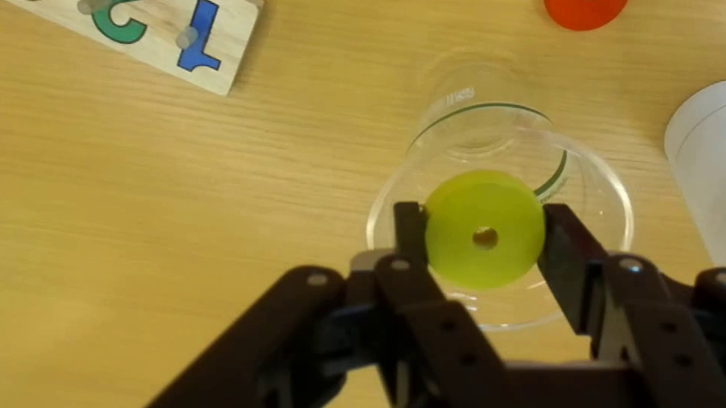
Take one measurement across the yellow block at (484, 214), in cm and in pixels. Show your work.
True size ≈ 3.7 cm
Edges: (483, 169), (486, 289)
Size in the image = √((486 - 483)² + (289 - 169)²) = 120 px
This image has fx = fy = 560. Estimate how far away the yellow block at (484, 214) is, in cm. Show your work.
Distance from the camera = focal length · true size / size in the image = 560 · 3.7 / 120 = 17.3 cm
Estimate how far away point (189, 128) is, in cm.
31.3
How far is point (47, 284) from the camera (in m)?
0.392
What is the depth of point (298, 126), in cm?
30.7
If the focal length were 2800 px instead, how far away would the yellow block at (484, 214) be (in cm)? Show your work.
Distance from the camera = focal length · true size / size in the image = 2800 · 3.7 / 120 = 86.3 cm
